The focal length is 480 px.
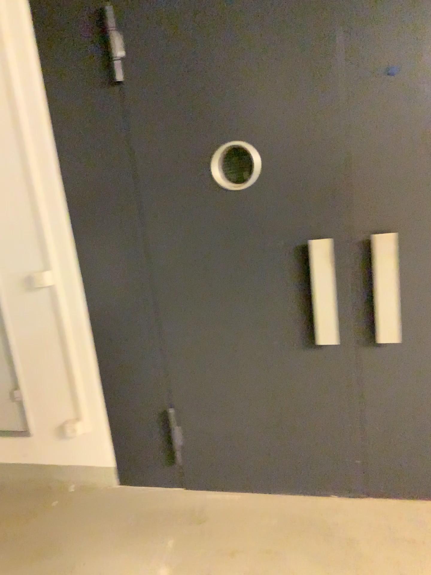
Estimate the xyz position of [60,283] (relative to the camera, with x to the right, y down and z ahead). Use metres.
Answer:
(-0.73, 0.01, 2.28)

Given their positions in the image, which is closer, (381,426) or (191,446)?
(381,426)

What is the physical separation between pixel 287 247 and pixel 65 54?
1.24 meters

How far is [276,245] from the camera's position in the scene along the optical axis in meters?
2.00

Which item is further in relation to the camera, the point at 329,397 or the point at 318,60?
the point at 329,397

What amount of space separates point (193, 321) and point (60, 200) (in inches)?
32.3

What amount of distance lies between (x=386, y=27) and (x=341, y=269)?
90 centimetres

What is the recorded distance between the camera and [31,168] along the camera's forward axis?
217 cm

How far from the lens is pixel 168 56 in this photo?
1.91m

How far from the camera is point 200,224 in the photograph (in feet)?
6.76

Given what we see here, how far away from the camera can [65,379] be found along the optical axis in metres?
2.42

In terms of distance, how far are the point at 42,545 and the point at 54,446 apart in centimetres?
53

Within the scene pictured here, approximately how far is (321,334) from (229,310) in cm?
41

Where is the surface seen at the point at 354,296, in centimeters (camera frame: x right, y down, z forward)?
(58, 6, 197)

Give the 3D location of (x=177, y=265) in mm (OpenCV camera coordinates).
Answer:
(-166, -72, 2129)

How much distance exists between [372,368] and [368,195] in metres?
0.73

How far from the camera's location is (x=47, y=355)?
2404mm

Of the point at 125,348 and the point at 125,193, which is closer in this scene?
the point at 125,193

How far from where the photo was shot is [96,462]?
2514mm

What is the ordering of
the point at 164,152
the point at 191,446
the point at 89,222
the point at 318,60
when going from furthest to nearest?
the point at 191,446 > the point at 89,222 > the point at 164,152 > the point at 318,60

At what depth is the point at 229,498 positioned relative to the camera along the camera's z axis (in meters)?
2.27

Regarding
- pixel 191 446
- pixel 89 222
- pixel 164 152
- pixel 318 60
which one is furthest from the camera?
pixel 191 446

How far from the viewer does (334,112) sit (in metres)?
1.82
